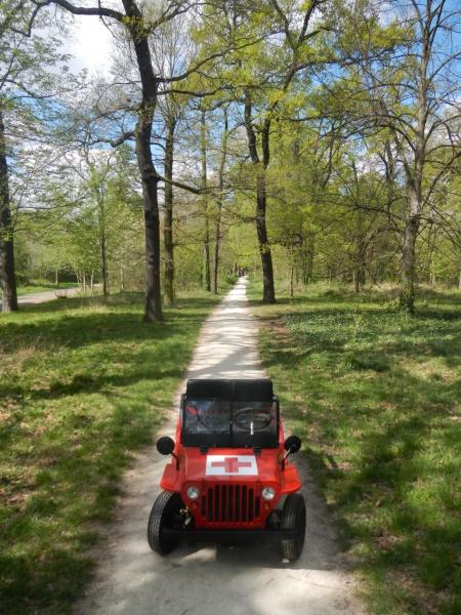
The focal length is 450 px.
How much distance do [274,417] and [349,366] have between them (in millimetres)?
5796

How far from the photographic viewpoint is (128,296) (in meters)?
26.5

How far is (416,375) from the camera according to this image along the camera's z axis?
9.09 m

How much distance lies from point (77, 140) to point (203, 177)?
19.8 feet

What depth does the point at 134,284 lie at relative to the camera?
4378cm

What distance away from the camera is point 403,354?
35.5 feet

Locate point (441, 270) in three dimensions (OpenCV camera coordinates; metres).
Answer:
(12.07, -2.14, 25.56)

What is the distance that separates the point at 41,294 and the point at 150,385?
38.0 m

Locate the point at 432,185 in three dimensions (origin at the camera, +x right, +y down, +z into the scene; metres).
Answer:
(6.12, -3.70, 13.48)

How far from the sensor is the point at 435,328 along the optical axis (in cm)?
1397

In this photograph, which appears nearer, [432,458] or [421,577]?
[421,577]

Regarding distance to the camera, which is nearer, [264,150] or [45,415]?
[45,415]

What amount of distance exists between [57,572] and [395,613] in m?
2.83

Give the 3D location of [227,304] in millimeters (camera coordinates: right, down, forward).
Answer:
(-148, -148, 25750)

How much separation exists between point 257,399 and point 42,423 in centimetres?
428

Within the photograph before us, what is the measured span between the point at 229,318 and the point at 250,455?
48.9 ft

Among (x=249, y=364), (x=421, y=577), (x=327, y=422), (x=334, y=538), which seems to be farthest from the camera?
(x=249, y=364)

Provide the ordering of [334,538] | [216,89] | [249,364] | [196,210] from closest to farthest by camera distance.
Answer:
[334,538] → [249,364] → [216,89] → [196,210]

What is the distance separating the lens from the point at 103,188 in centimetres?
2377

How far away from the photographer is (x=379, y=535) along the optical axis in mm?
4418

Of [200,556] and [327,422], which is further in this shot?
[327,422]

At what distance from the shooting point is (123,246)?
32.0 metres

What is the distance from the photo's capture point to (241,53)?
14.5 metres
